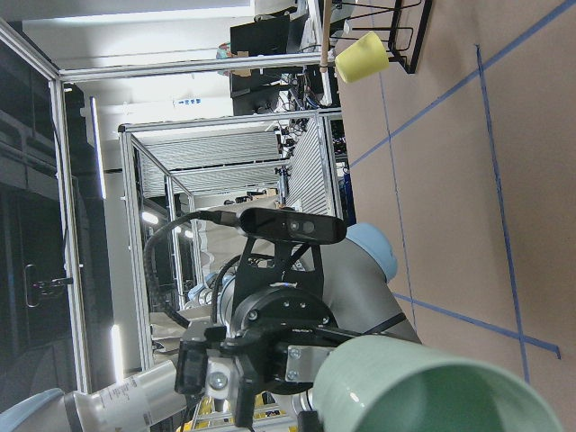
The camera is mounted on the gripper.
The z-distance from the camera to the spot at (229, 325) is 35.9 cm.
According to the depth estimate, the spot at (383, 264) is 40.5 cm from the camera.
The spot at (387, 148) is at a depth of 104.4 cm.
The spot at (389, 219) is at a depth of 110.0 cm.
